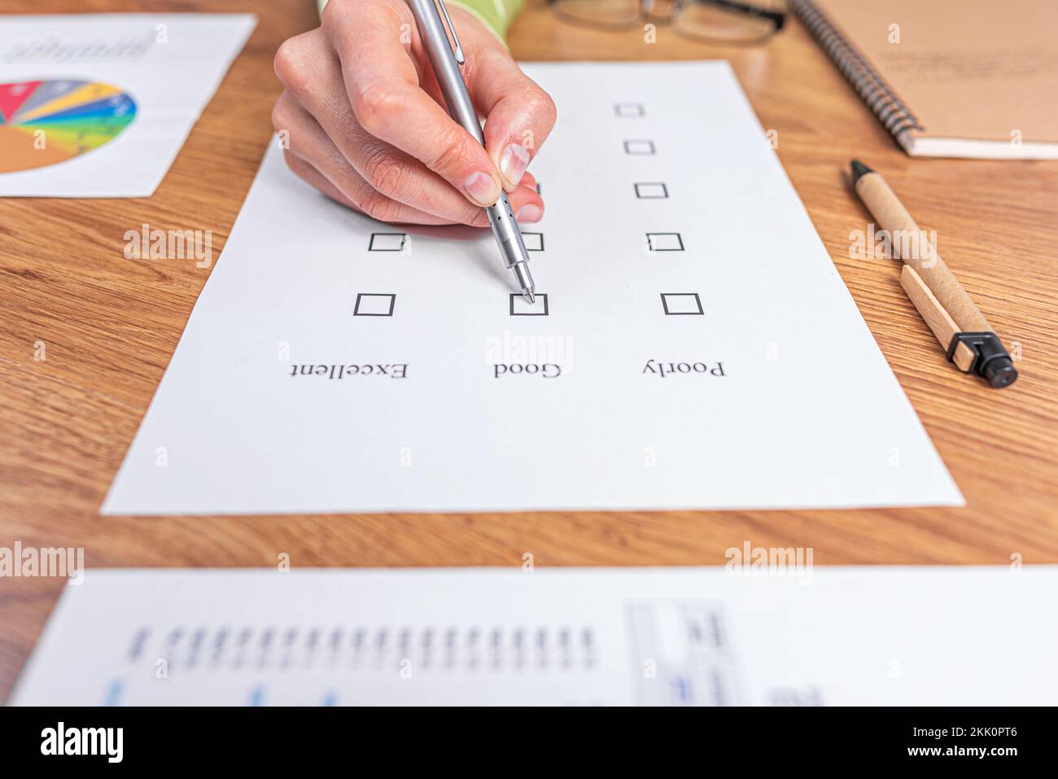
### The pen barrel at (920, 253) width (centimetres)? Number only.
1

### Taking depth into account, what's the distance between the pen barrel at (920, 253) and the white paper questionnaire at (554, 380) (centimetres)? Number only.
14

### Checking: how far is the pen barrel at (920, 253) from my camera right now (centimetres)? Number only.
41

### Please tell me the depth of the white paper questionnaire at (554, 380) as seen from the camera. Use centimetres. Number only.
37

